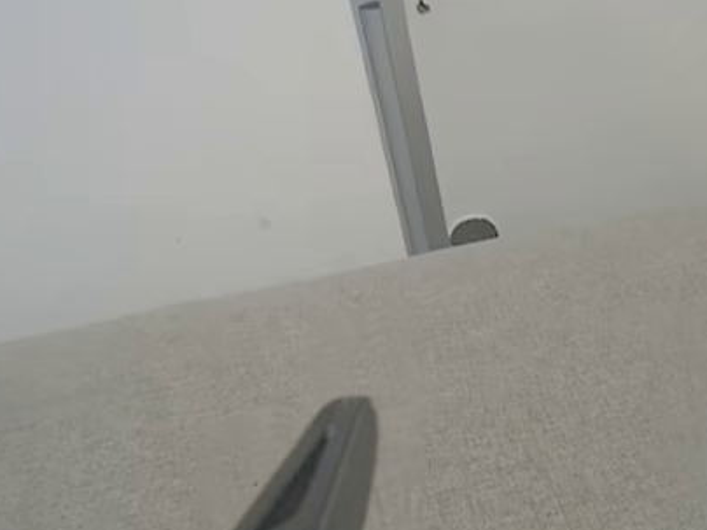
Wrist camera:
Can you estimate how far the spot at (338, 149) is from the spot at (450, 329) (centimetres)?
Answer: It comes to 28.4 cm.
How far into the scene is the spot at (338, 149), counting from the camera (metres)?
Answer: 0.651 m from the camera.
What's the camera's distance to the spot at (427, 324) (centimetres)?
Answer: Estimated at 40.3 cm.
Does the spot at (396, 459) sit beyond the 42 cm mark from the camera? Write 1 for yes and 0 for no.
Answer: 0
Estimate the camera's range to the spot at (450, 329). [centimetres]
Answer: I'd say 39.6 cm.
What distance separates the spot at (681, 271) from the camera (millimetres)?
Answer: Somewhere near 405 mm.
